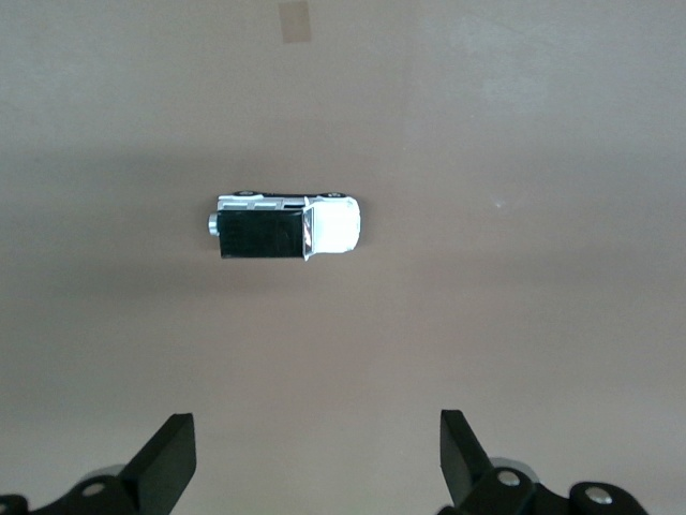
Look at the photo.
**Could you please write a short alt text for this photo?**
A white and black toy vehicle on a plain beige surface, with black gripper fingers at the bottom edge.

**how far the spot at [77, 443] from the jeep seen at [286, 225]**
37.1 cm

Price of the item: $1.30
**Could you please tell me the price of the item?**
$1.30

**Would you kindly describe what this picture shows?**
Seen from above, a small toy car with a white hood and a black roof sits on a beige surface, while two dark gripper fingers reach in from below.

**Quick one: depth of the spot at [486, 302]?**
44.1 cm

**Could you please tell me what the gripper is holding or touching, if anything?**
Nothing; the gripper is empty.

